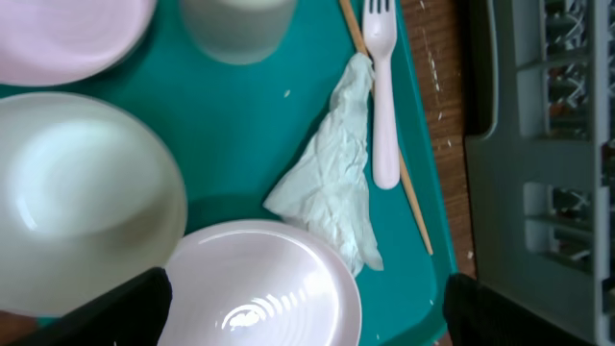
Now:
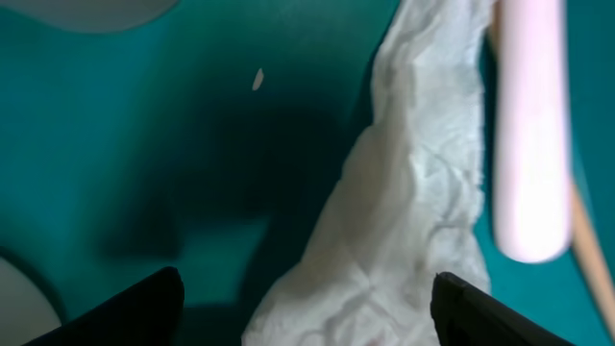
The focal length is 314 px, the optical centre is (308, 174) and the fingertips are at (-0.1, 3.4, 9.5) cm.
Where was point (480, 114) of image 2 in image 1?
[367, 120]
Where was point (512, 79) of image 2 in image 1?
[377, 108]
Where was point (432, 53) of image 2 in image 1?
[351, 94]
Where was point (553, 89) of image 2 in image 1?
[390, 115]
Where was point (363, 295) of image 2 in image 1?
[318, 188]
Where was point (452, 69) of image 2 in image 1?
[358, 102]
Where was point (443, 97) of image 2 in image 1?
[354, 111]
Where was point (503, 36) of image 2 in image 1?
[375, 93]
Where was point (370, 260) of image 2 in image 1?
[323, 173]
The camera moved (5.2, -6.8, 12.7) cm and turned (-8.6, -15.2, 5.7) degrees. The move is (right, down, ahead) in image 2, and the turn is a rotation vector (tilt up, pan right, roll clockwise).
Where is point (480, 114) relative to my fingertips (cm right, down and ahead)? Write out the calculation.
Same point in image 1: (367, 120)
Lens distortion: small
With the camera's turn undone = (367, 120) rotated by (8.6, 15.2, -5.7) degrees = (455, 51)
Shift in y = 51 - 114 = -63 px
Pixels from centre = 51 - 174 = -123 px
Depth = (focal length · move down - pixels from centre · move ahead) / shift = (314 · (-6.8) - (-123) · 12.7) / (-63) = (-2135.2 - (-1562.1)) / (-63) = -573.1 / (-63) = 9.1 cm
Right of the camera = (x - centre x) · depth / focal length = (480 - 308) · 9.1 / 314 = 5.0 cm
Down from the camera = (y - centre y) · depth / focal length = (114 - 174) · 9.1 / 314 = -1.7 cm
Offset = (right, down, depth) - fingertips = (5.0, -1.7, 9.1) - (-0.1, 3.4, 9.5) = (5.1, -5.1, -0.4) cm
Between the fingers? no
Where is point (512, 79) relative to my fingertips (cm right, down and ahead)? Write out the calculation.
Same point in image 1: (377, 108)
Lens distortion: small
With the camera's turn undone = (377, 108) rotated by (8.6, 15.2, -5.7) degrees = (467, 35)
Shift in x = 467 - 512 = -45 px
Pixels from centre = 467 - 308 = 159 px
Depth = (focal length · move right - pixels from centre · move ahead) / shift = (314 · 5.2 - 159 · 12.7) / (-45) = (1632.8 - 2019.3) / (-45) = -386.5 / (-45) = 8.6 cm
Right of the camera = (x - centre x) · depth / focal length = (512 - 308) · 8.6 / 314 = 5.6 cm
Down from the camera = (y - centre y) · depth / focal length = (79 - 174) · 8.6 / 314 = -2.6 cm
Offset = (right, down, depth) - fingertips = (5.6, -2.6, 8.6) - (-0.1, 3.4, 9.5) = (5.7, -6.0, -0.9) cm
Between the fingers? no
